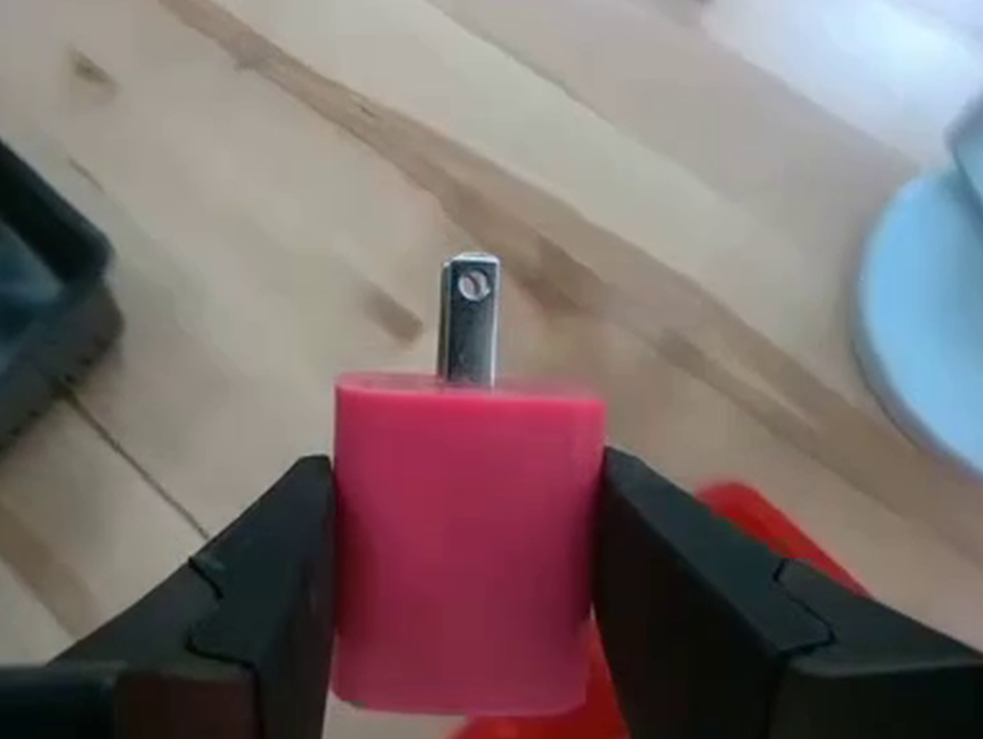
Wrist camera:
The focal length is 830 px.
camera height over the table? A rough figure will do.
About 230 mm.
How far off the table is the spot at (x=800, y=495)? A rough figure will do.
About 0 mm.
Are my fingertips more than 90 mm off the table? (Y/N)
Y.
